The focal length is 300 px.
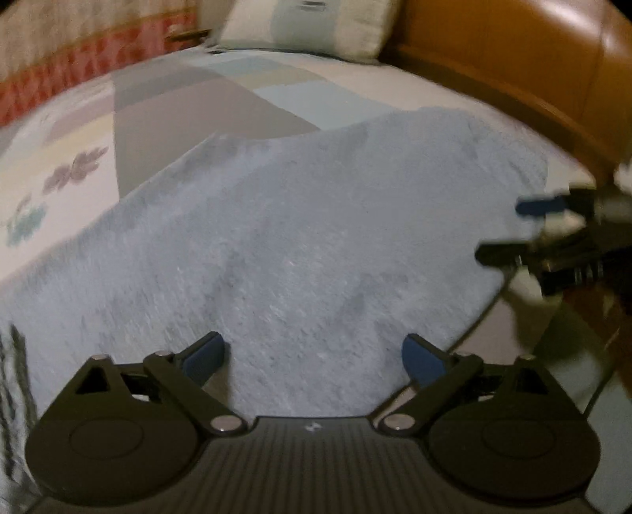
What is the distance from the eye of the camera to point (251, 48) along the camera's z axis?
768mm

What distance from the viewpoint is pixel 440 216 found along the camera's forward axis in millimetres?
229

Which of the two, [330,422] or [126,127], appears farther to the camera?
[126,127]

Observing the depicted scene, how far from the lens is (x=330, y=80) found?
0.494 metres

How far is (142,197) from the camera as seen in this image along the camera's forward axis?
0.689ft

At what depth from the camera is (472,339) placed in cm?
16.5

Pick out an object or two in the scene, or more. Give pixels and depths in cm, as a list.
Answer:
- light blue fleece garment [300,221]: 21.1 cm

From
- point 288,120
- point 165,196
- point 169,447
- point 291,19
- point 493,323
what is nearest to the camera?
point 169,447

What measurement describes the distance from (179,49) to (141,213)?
90.44 inches

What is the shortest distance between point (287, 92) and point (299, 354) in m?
0.439

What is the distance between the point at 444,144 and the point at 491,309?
0.199 m

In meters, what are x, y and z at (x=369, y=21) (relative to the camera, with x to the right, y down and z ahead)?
(0.137, -0.622, 0.548)

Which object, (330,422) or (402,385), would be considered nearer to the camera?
(330,422)

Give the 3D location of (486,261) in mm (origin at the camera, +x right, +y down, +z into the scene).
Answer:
(115, -3, 174)

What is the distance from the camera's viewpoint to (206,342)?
121 mm

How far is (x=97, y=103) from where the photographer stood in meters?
0.470

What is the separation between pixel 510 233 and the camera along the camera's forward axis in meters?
0.221

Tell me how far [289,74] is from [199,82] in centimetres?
18.8
